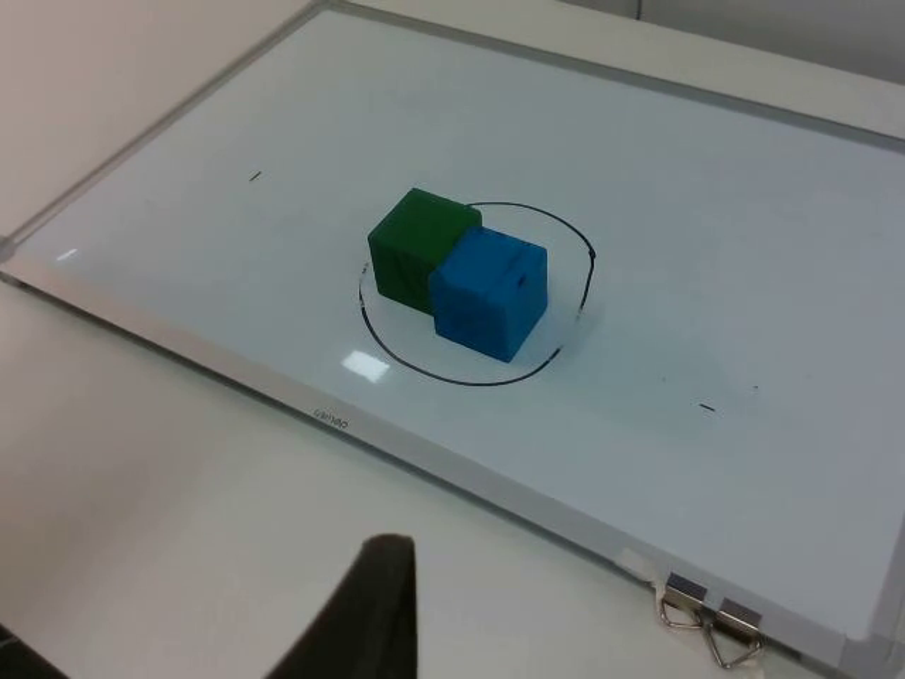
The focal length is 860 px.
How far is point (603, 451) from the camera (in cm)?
45.2
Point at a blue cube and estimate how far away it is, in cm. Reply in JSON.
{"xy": [488, 289], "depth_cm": 46.3}
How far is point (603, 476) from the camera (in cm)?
44.3
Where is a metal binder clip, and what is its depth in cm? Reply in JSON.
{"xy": [737, 621], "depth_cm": 38.7}
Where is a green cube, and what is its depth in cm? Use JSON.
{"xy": [416, 236], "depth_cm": 49.6}
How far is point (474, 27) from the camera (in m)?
0.751
